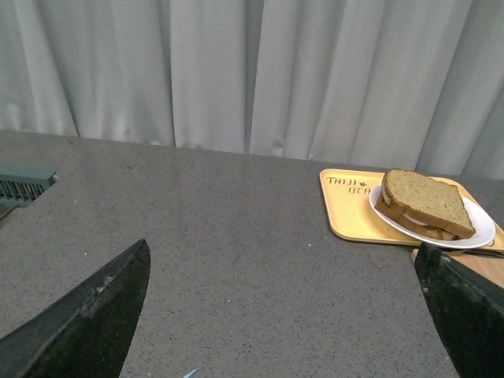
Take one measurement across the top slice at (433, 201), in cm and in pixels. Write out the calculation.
Physical span ≈ 14.6 cm
Edges: (382, 182), (468, 215)
Span in the image = √((468 - 382)² + (215 - 182)²) = 92 px
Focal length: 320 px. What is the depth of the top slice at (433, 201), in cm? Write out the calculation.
Distance = focal length × physical span / span in the image = 320 × 14.6 / 92 = 50.8 cm
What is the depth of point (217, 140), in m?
0.759
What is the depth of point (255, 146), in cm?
74.9
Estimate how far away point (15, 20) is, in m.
0.655
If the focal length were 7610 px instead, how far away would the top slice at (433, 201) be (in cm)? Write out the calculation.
Distance = focal length × physical span / span in the image = 7610 × 14.6 / 92 = 1207.7 cm
